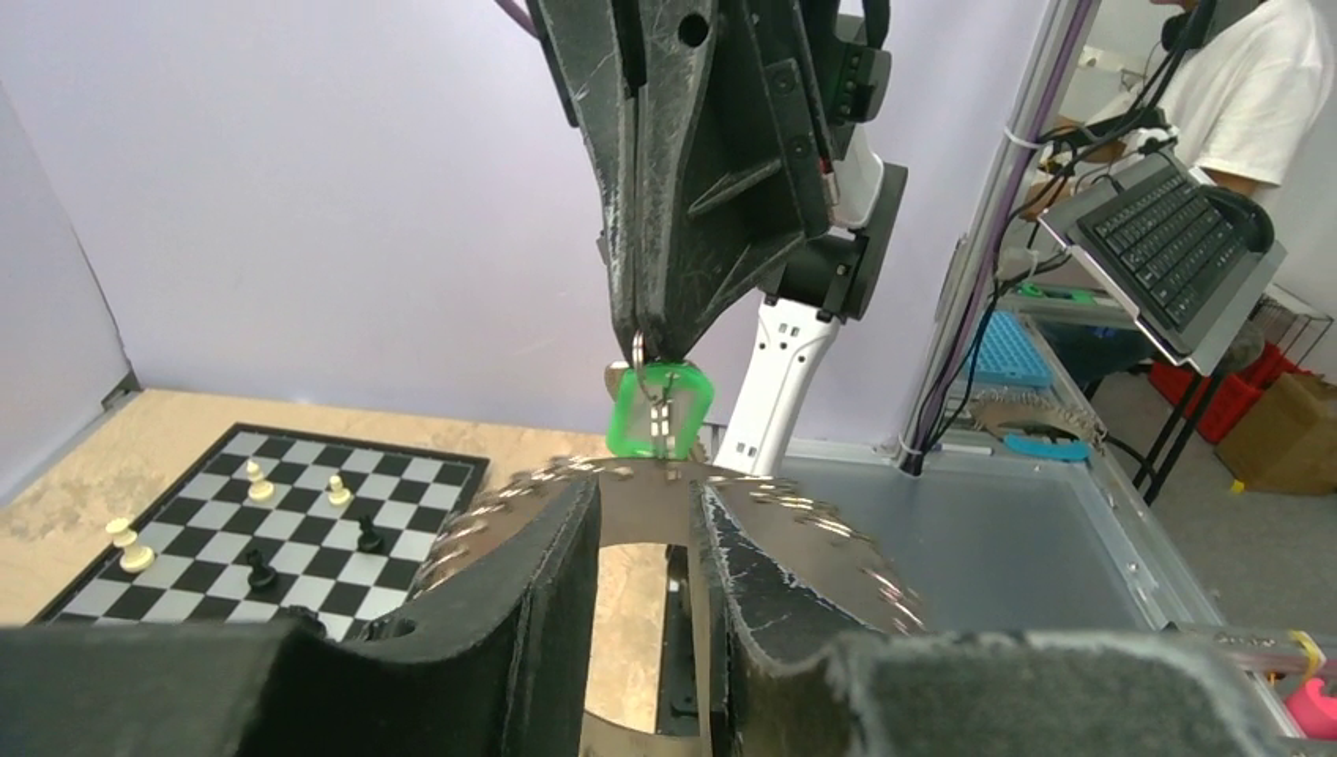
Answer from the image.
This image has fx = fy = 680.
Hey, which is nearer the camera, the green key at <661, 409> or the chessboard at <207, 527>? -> The green key.
